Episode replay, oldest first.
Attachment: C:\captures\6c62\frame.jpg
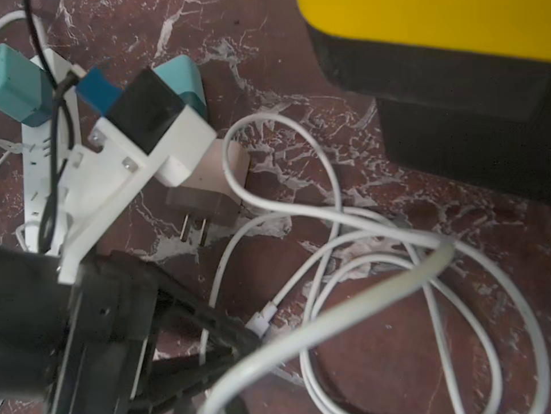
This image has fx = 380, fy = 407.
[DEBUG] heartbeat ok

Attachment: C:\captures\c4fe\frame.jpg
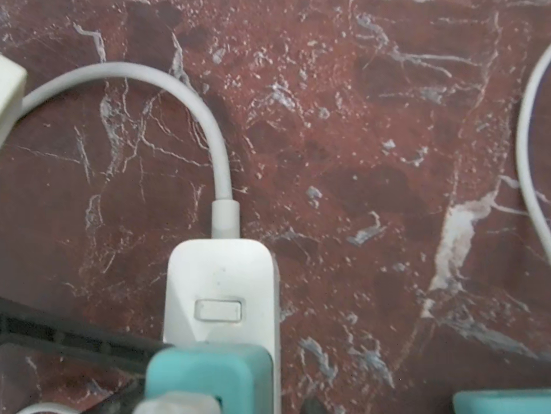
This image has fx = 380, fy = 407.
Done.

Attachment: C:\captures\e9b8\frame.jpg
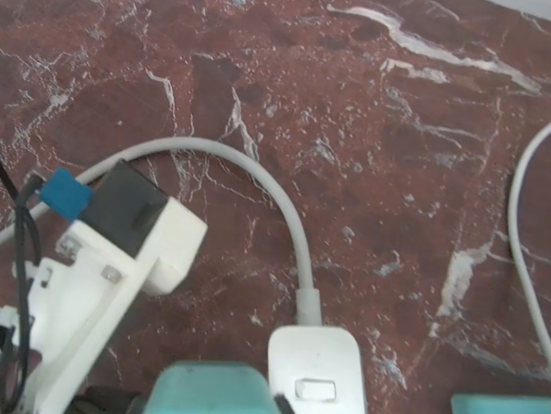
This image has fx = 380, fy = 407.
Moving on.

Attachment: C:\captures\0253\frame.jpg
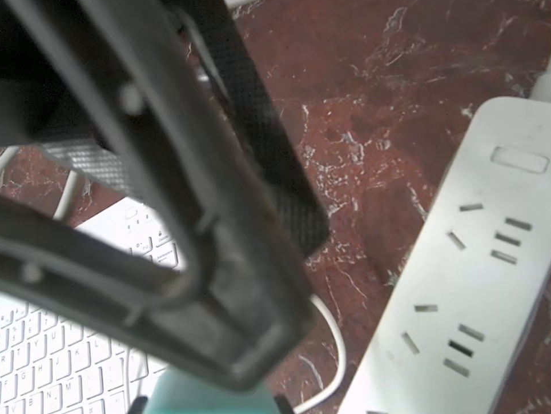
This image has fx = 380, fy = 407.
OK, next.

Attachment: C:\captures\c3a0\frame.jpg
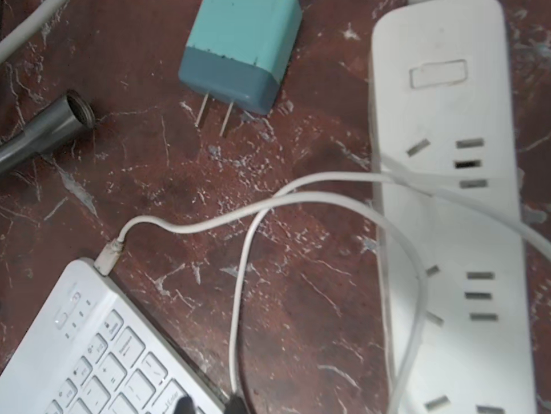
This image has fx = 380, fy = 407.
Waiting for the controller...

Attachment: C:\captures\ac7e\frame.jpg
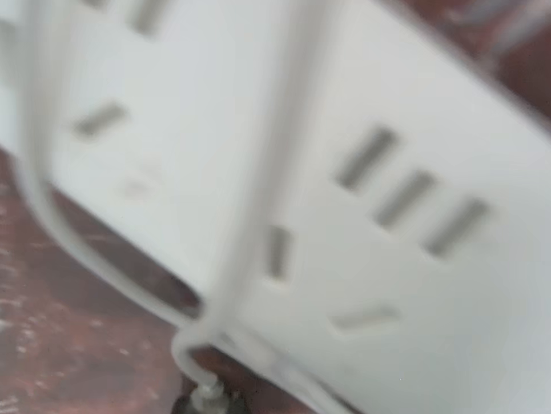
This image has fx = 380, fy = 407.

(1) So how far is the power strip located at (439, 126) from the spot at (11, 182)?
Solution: 8.2 cm
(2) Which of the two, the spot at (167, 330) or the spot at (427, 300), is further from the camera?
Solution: The spot at (167, 330)
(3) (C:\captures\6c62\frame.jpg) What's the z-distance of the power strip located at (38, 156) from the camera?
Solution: 27.3 cm
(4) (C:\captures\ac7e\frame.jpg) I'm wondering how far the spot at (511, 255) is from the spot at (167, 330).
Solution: 6.9 cm
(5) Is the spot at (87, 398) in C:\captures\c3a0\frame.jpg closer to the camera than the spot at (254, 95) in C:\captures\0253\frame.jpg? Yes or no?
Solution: No
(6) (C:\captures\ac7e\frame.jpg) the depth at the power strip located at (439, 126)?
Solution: 4.4 cm
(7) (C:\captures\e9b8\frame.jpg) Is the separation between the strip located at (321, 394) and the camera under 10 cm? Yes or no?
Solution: No
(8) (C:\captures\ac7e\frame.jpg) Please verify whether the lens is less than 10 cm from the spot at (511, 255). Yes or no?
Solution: Yes
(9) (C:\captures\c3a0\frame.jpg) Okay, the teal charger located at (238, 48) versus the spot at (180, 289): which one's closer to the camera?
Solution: The teal charger located at (238, 48)
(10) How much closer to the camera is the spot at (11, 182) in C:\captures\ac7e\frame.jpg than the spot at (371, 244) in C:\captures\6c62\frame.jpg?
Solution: 14.0 cm
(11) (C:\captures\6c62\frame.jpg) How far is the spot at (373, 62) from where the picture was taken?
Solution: 10.7 cm
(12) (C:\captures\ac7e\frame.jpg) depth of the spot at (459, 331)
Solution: 5.3 cm
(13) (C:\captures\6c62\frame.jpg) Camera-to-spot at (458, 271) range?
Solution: 20.3 cm
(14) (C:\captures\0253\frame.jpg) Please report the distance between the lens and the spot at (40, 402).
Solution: 23.0 cm
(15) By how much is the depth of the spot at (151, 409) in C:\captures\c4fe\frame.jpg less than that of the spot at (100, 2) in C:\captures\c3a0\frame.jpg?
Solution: 12.1 cm
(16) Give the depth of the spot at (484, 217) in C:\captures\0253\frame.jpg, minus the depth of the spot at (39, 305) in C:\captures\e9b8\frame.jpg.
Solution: 4.3 cm
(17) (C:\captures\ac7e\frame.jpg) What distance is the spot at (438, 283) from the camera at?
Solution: 5.1 cm
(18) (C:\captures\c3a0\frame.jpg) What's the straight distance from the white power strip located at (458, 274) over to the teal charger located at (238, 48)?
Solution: 11.3 cm
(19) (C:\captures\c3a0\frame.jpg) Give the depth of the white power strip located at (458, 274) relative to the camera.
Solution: 14.4 cm
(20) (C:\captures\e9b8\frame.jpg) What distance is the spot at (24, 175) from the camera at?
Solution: 23.8 cm
